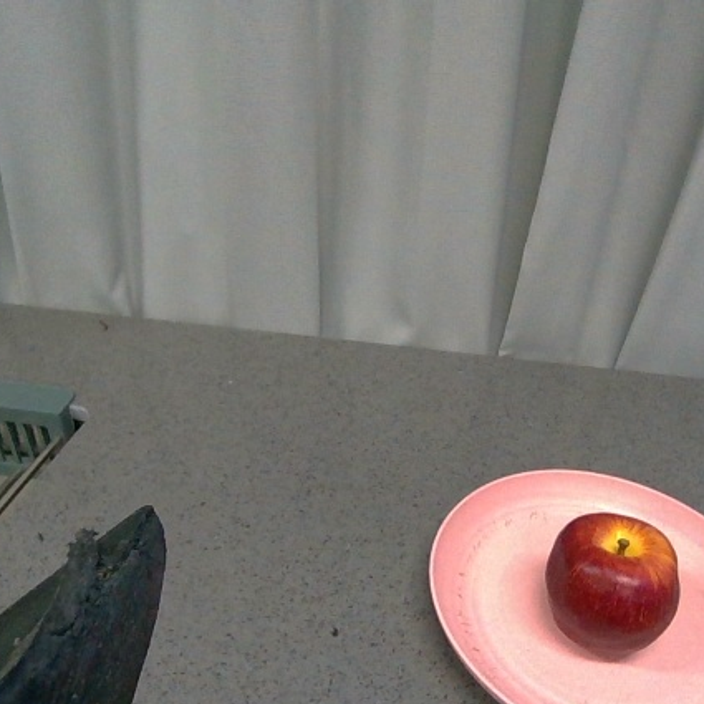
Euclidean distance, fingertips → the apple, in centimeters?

roughly 30.3 cm

